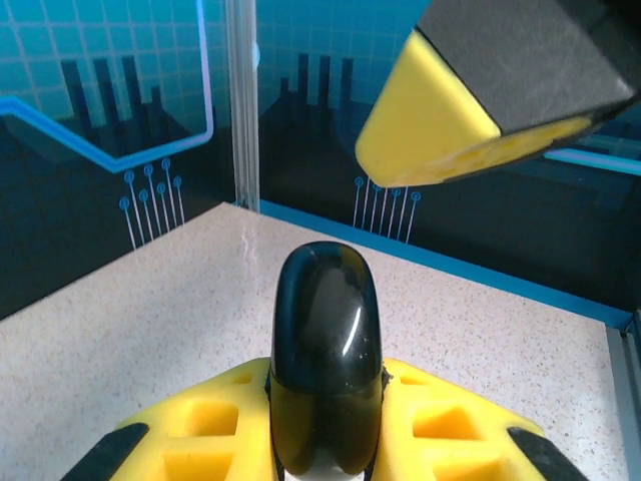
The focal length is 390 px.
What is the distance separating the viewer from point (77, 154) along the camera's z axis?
52.7 cm

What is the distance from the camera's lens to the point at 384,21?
23.32 inches

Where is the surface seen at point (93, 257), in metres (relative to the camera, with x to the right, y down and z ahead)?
(-0.347, 0.026, 0.592)

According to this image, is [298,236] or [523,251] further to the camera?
[298,236]

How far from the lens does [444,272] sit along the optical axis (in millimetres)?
661

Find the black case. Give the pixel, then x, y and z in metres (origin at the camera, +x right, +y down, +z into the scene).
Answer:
(326, 372), at (0.001, 0.021, 0.061)

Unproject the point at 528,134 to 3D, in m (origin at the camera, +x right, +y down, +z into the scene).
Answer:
(0.053, -0.027, 0.099)

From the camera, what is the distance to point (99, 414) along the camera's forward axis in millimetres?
394

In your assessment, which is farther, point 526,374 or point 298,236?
point 298,236

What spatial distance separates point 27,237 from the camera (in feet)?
1.641

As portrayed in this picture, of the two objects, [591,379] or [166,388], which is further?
[591,379]

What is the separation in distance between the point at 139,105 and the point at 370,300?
630 millimetres

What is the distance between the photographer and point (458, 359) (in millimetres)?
484

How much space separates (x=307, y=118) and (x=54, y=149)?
410 millimetres

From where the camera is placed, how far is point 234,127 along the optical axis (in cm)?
77.9

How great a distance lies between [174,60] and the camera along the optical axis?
62.0cm

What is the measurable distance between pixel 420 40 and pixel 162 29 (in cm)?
61.8

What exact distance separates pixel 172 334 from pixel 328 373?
1.589 ft
